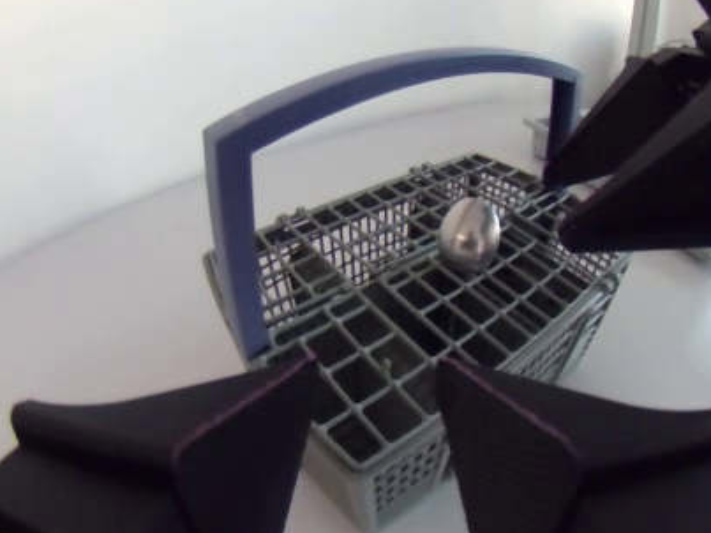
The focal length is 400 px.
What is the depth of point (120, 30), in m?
0.370
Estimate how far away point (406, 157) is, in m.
0.568
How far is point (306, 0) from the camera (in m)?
0.499
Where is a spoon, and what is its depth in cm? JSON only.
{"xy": [466, 230], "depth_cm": 18.1}
